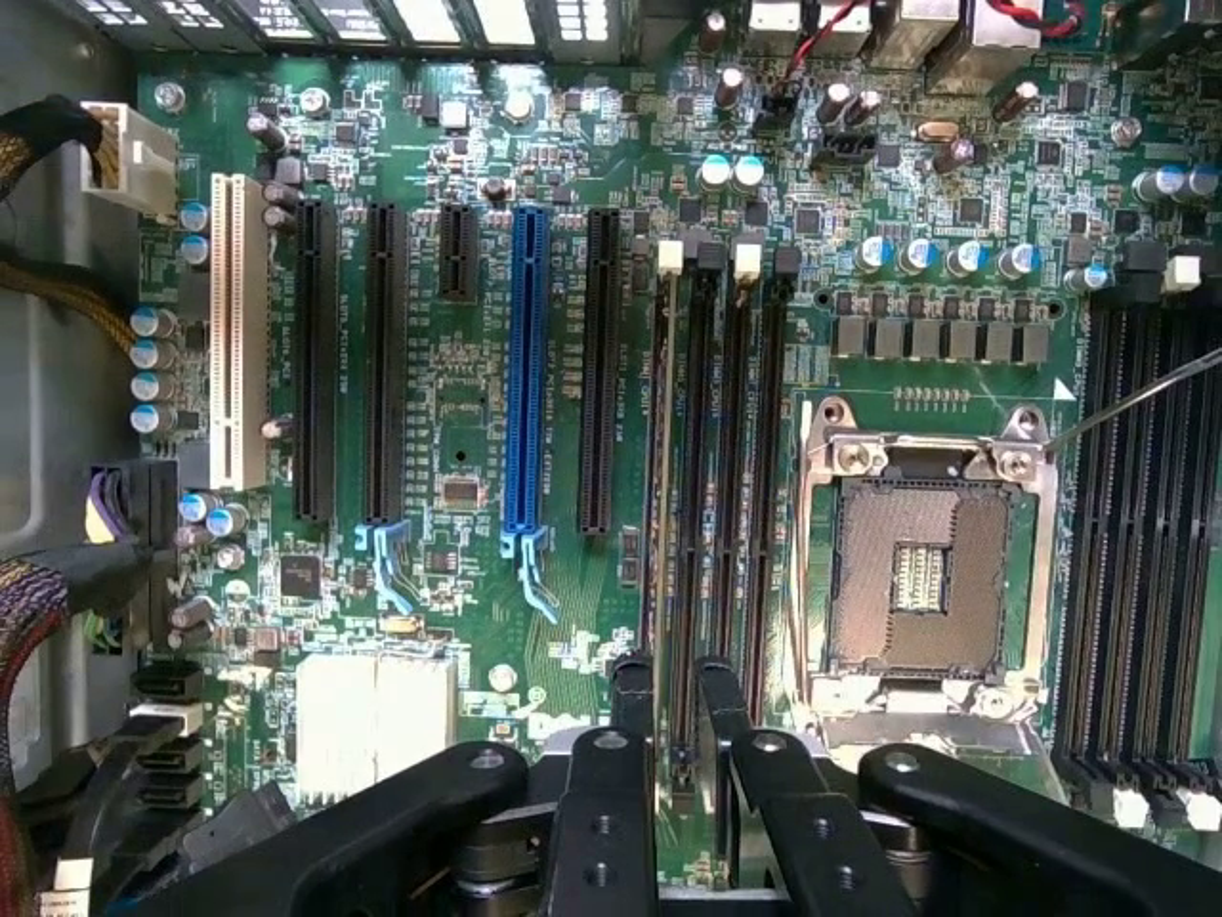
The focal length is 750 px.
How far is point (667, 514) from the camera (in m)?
0.217
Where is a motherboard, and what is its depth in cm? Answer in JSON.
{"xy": [459, 476], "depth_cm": 21.9}
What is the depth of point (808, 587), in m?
0.218
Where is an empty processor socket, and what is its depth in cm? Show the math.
Pixel: (927, 575)
Edges: (912, 677), (926, 479)
Size in pixels = √((926 − 912)² + (677 − 479)²) = 198 px
Real size ≈ 5.8 cm
Distance = focal length × real size ÷ size in pixels = 750 × 5.8 ÷ 198 = 22.0 cm
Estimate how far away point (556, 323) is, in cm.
21.5
